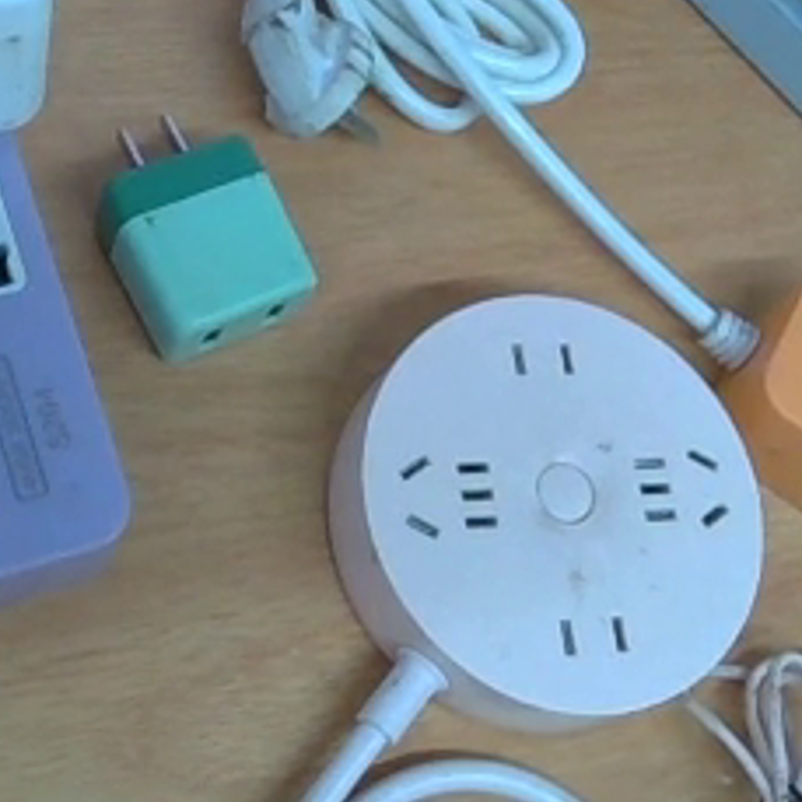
[request] Shove the green adapter away from the purple power strip: does it go left or right in this picture?
[reply] right
[request] Going by the picture, should the green adapter be shifted right or left to make it less off-centre?
[reply] right
[request] With y measured upward from the image's bottom edge, is the y of the green adapter greater than the y of the purple power strip?
[reply] yes
[request] To push the purple power strip out of the shot without it ever being centred, should the camera turn right or left?
[reply] right
